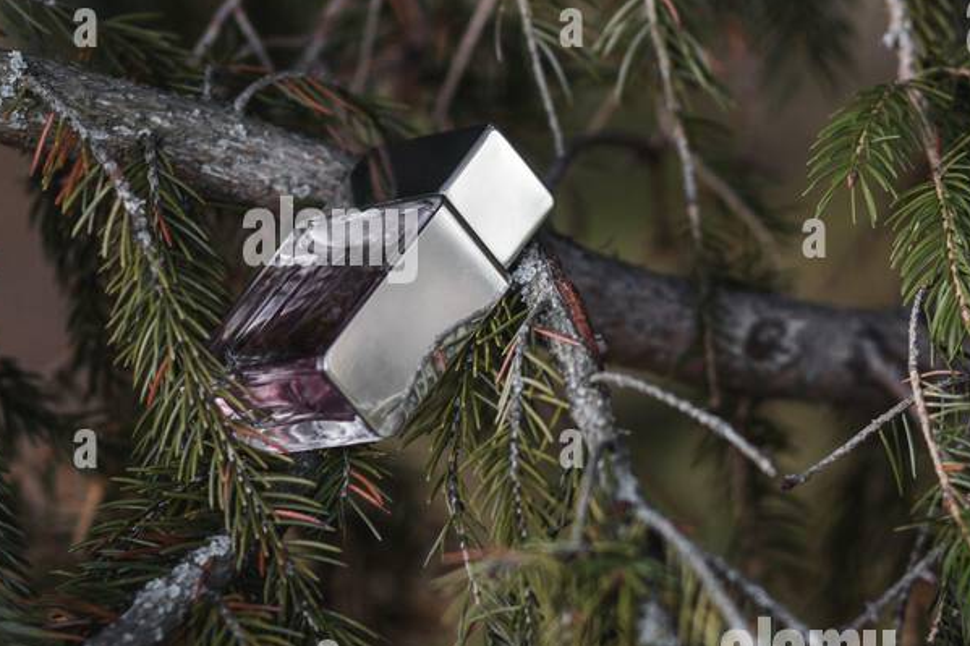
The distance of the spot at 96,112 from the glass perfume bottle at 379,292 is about 3.9in.
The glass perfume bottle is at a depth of 19.6in.
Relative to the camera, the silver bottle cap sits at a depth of 20.2in.
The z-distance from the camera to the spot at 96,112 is 21.5in.
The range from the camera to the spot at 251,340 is 20.5in.
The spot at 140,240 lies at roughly 20.5in from the camera.
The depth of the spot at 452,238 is 20.1in.
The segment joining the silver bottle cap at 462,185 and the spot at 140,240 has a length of 3.2in.
